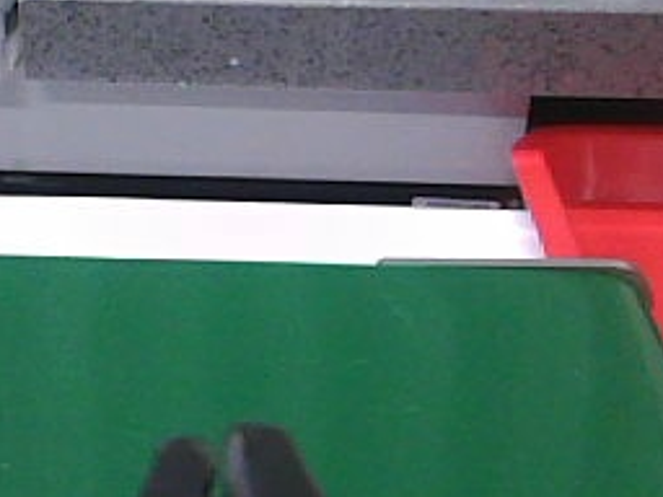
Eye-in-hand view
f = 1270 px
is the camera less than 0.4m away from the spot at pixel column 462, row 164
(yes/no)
no
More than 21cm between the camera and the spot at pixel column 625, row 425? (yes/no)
yes
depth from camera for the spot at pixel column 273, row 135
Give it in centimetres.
about 55.7cm
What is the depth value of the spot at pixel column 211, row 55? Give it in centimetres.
about 52.0cm
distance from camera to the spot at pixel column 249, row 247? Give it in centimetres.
about 52.6cm
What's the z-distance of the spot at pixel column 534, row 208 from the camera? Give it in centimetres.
about 49.8cm
